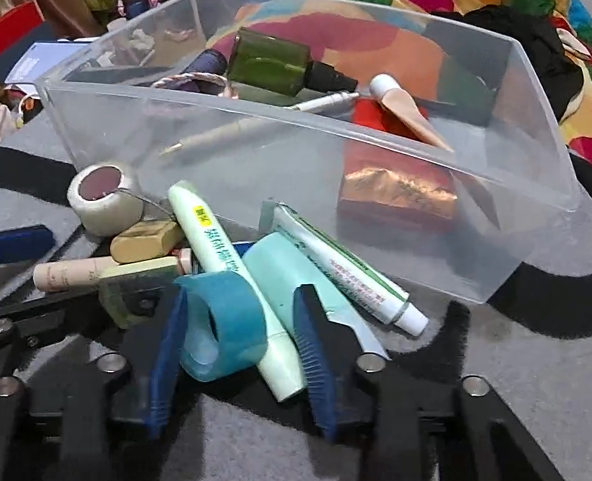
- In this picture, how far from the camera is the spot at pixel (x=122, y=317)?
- ~5.3 in
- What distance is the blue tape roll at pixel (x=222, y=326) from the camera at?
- ~4.4 in
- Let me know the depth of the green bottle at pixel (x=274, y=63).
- ~8.9 in
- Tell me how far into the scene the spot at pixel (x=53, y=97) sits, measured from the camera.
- ~5.8 in
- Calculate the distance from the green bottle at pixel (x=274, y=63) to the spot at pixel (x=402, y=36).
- ~3.7 in
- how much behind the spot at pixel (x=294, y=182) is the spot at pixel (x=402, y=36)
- ~2.8 in
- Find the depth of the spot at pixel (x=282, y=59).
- ~8.8 in
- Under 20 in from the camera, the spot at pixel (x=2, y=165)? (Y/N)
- Y
